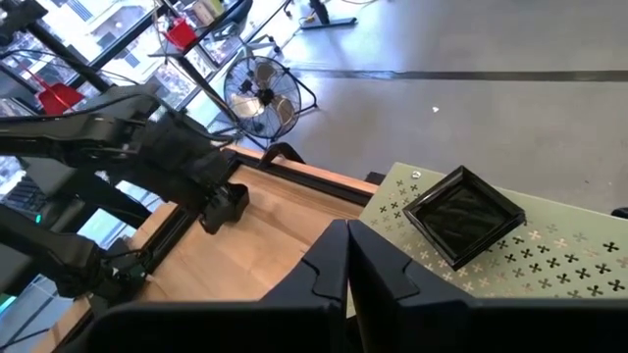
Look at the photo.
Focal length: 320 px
Question: What width must the gripper clear to close on the square plate @ (461, 215)?
A: 0.11 metres B: 0.06 metres C: 0.19 metres
Answer: B

Question: How far is the square plate @ (461, 215) from me, looking through this camera?
A: 0.03 metres B: 0.06 metres C: 0.24 metres D: 0.12 metres
Answer: C

